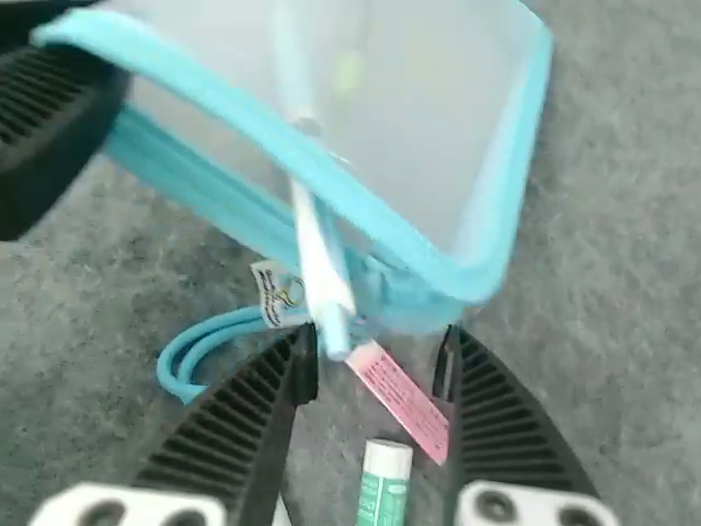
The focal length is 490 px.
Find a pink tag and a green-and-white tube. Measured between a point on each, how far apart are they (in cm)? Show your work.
Pink tag: at (400, 400), depth: about 21.5 cm
Green-and-white tube: at (378, 482), depth: about 20.1 cm
Offset in the image plane: about 3.1 cm
Depth offset = 21.5 - 20.1 = 1.4 cm
Distance = sqrt(offset in the image plane^2 + depth offset^2) = sqrt(3.1^2 + 1.4^2) = 3.4 cm
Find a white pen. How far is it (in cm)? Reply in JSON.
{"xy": [319, 264], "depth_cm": 12.5}
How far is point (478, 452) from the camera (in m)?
0.09
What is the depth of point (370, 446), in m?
0.21
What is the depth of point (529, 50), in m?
0.25
